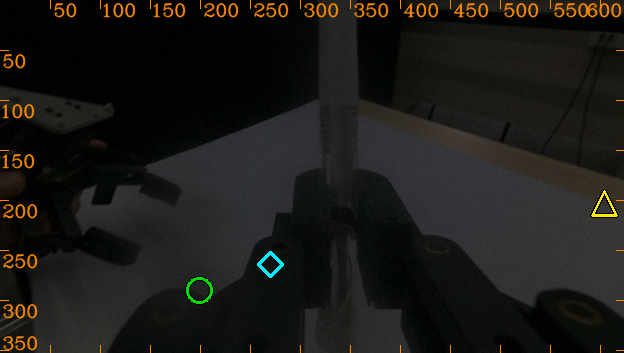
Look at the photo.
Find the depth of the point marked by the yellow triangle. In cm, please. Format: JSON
{"value_cm": 37.0}
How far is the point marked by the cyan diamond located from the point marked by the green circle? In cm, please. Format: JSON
{"value_cm": 25.9}
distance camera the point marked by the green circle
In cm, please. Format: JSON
{"value_cm": 28.9}
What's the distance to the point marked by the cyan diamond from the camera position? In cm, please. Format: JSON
{"value_cm": 6.3}
